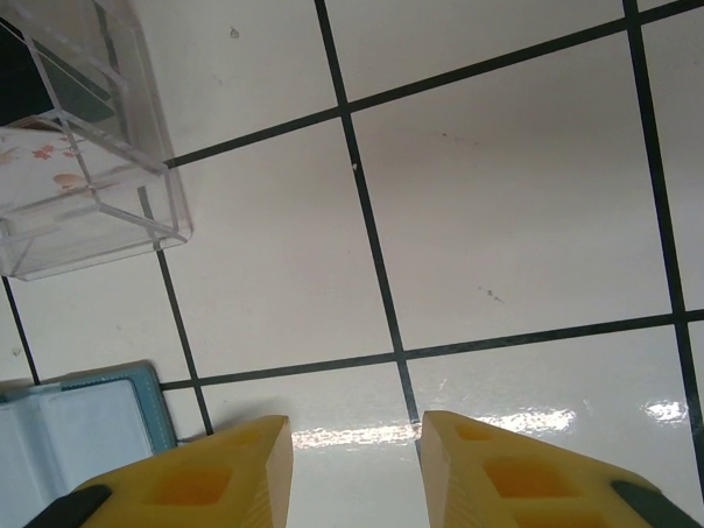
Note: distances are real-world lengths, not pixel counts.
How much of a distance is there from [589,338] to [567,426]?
0.117 ft

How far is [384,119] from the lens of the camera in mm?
174

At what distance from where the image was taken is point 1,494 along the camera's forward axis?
0.241 meters

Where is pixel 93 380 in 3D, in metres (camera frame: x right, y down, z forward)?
(-0.130, 0.059, 0.228)

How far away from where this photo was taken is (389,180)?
177mm

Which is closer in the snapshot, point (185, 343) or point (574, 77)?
point (574, 77)

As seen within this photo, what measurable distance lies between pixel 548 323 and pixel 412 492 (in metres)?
0.093

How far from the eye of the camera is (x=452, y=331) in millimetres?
180

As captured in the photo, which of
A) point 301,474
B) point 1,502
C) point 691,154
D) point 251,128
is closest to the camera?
point 691,154

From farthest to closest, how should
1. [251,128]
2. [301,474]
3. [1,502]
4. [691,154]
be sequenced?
1. [1,502]
2. [301,474]
3. [251,128]
4. [691,154]

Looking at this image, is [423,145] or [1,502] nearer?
[423,145]

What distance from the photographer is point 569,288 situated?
167 millimetres

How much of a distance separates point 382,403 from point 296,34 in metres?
0.152

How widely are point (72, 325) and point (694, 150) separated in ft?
0.902

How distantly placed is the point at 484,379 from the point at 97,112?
0.179m

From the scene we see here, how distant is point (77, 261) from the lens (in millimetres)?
220

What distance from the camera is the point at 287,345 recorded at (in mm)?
200

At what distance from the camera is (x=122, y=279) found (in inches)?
8.58

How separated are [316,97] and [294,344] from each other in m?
0.102

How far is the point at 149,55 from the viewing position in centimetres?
19.5

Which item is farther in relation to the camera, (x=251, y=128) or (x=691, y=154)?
(x=251, y=128)

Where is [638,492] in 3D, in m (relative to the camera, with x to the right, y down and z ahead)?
(0.037, 0.029, 0.059)

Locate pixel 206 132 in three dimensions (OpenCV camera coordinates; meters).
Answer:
(-0.062, -0.056, 0.194)
